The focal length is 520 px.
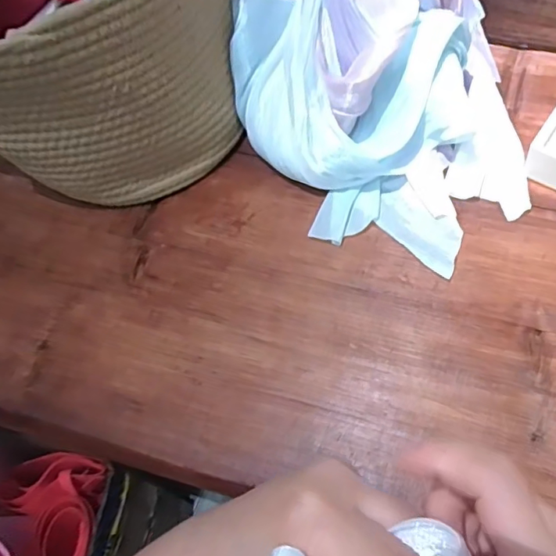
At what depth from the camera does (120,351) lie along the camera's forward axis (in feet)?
1.60

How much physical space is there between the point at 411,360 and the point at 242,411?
14.8cm

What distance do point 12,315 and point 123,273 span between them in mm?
110

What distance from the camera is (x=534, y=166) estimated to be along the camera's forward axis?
47.2 cm

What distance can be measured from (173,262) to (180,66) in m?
0.17

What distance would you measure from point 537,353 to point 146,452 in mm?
330

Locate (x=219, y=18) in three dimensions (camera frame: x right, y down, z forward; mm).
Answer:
(-50, -243, 529)

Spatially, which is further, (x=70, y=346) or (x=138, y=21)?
(x=70, y=346)

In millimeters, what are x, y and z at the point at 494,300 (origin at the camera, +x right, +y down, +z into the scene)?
(193, 20, 431)

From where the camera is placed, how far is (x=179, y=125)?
0.53 m

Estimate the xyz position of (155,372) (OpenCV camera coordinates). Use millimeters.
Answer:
(-102, 84, 466)

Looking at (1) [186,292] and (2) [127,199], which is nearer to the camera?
(1) [186,292]

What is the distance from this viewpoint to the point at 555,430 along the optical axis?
362mm

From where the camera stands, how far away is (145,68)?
0.47 m

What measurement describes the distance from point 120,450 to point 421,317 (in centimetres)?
27.3

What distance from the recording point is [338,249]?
494 mm

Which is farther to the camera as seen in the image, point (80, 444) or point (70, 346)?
point (70, 346)

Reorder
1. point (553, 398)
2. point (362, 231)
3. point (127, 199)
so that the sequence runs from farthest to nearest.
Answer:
point (127, 199) → point (362, 231) → point (553, 398)

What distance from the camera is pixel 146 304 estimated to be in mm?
508

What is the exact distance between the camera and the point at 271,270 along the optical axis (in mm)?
496

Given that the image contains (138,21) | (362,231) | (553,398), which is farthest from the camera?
(362,231)

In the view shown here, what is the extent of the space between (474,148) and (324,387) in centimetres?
28.8

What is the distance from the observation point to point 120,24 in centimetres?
43.7
